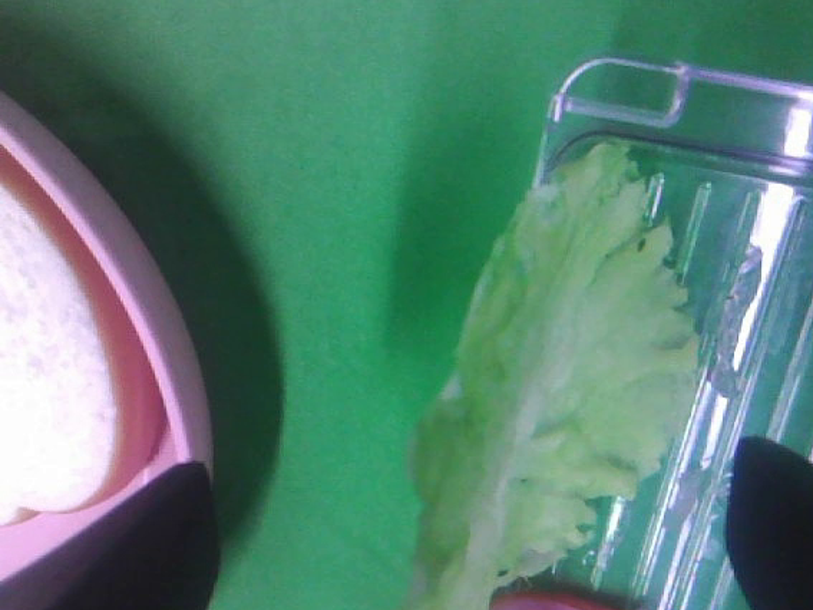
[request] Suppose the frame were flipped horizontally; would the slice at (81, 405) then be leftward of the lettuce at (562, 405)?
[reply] no
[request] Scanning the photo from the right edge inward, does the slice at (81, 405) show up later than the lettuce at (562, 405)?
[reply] yes
